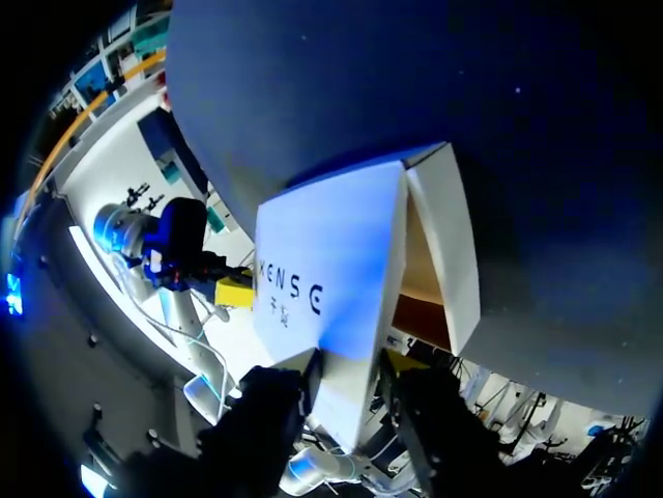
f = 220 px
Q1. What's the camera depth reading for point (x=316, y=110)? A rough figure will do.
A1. about 12 cm

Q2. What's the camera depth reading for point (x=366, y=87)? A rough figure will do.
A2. about 9 cm

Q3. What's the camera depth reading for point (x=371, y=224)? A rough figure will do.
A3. about 9 cm

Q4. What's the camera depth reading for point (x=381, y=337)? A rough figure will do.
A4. about 10 cm

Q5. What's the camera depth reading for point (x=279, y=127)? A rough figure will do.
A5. about 16 cm

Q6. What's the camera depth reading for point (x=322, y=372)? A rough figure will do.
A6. about 12 cm

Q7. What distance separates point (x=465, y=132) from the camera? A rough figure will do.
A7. about 7 cm

